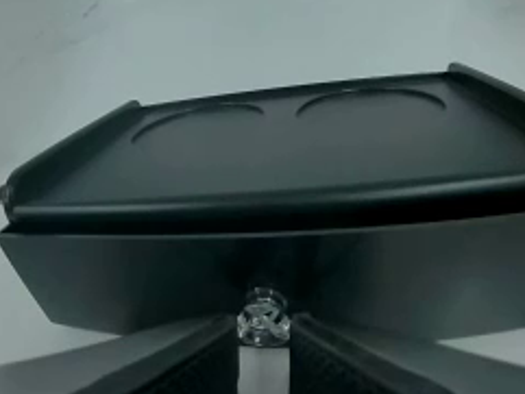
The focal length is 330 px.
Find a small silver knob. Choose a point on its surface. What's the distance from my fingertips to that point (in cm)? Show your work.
Where the fingertips would meet: at (238, 314), depth: about 10.7 cm
Small silver knob: at (262, 316), depth: about 9.4 cm
Forward = object depth - fingertip depth = 9.4 - 10.7 = -1.3 cm
Right of the fingertips: about 0.8 cm
Down from the fingertips: about -0.6 cm
Total distance = sqrt(forward^2 + right^2 + down^2) = sqrt((-1.3)^2 + 0.8^2 + (-0.6)^2) = 1.6 cm
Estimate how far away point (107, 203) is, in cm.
11.2
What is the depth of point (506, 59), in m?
0.284
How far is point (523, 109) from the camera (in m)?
0.113
